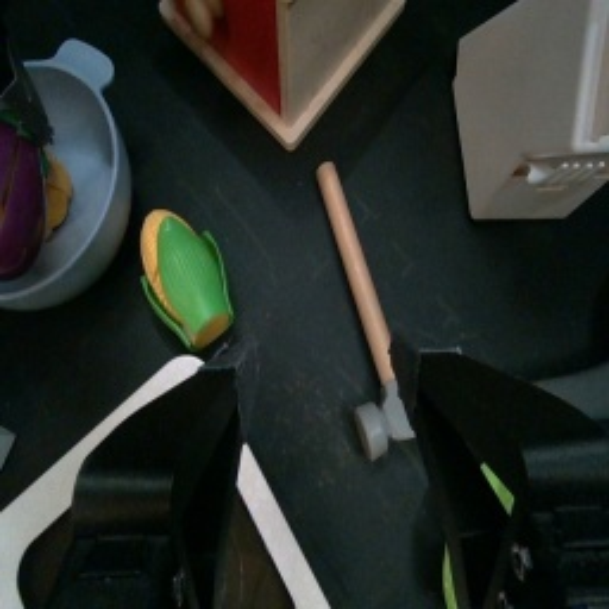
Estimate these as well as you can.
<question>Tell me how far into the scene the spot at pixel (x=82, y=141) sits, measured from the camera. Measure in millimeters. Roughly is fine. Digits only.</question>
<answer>319</answer>
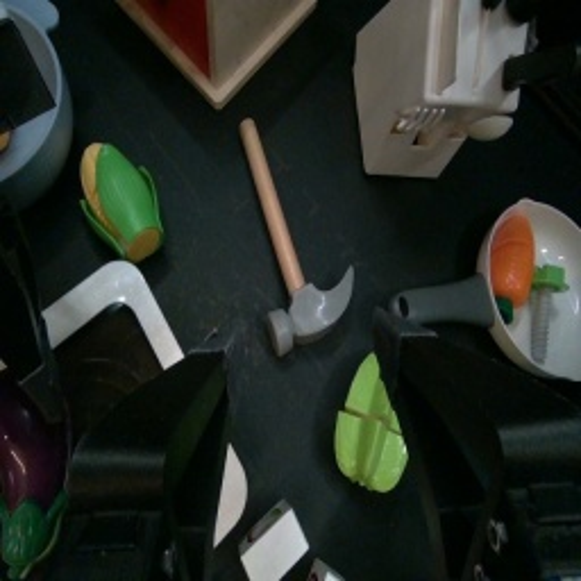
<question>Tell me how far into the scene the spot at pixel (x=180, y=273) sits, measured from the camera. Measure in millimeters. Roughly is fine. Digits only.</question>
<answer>311</answer>
